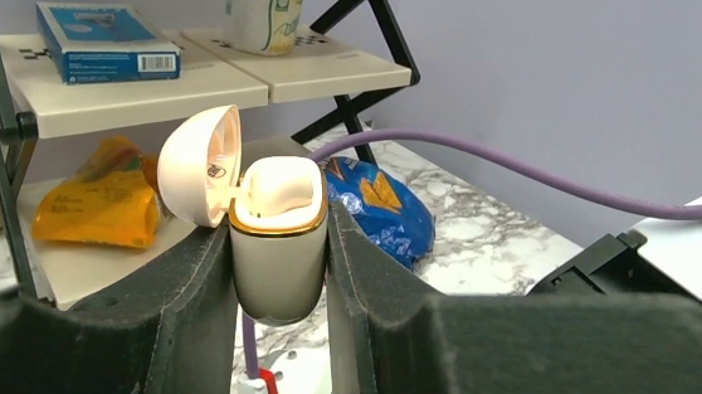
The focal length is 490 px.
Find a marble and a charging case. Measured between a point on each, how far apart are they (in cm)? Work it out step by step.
Marble: pixel (491, 249), depth: about 72.7 cm
Charging case: pixel (274, 205), depth: about 10.8 cm
Difference across the image: about 31.4 cm
Depth difference = 72.7 - 10.8 = 61.9 cm
Straight-line distance = sqrt(difference across the image^2 + depth difference^2) = sqrt(31.4^2 + 61.9^2) = 69.4 cm
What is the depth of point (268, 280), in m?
0.107
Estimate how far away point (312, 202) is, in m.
0.113
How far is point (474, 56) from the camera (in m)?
0.905
